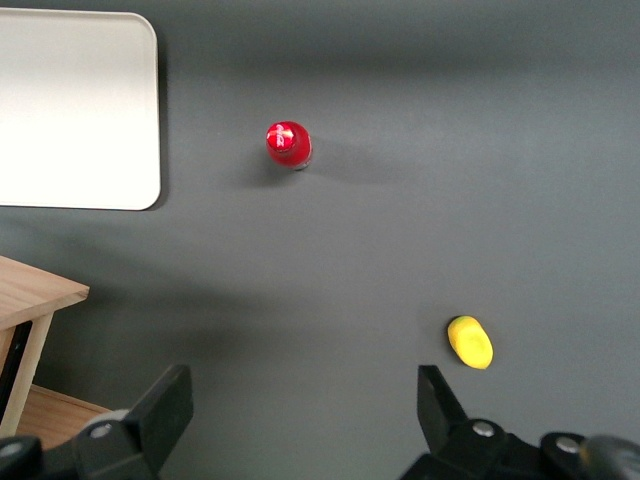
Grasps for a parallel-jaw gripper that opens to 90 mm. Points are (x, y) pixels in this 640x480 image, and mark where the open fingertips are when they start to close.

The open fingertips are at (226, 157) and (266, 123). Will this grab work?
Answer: No

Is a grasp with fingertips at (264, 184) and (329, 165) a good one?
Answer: No

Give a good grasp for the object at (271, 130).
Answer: [[268, 159], [308, 125]]

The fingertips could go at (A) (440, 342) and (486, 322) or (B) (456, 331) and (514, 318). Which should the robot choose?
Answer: A

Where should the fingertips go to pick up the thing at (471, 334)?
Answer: [[446, 350], [487, 329]]

